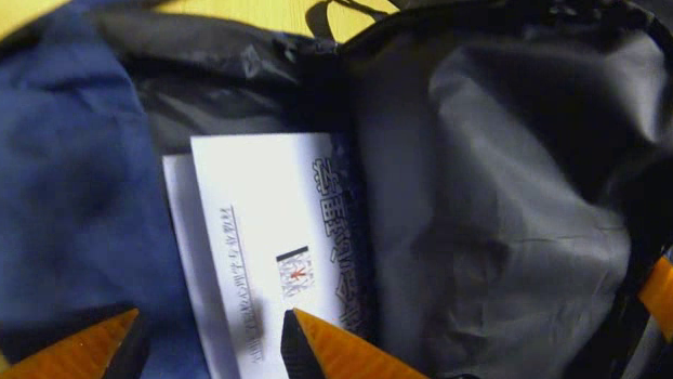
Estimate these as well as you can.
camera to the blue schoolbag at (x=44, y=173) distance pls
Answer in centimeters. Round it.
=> It's about 10 centimeters away.
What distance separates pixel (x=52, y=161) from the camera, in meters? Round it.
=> Estimated at 0.10 meters.
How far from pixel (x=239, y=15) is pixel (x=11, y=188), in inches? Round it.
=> My estimate is 9 inches.
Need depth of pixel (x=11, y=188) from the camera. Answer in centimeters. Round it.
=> 9 centimeters, roughly.
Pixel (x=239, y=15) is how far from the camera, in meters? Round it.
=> 0.23 meters or so.
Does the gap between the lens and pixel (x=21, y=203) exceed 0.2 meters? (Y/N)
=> N
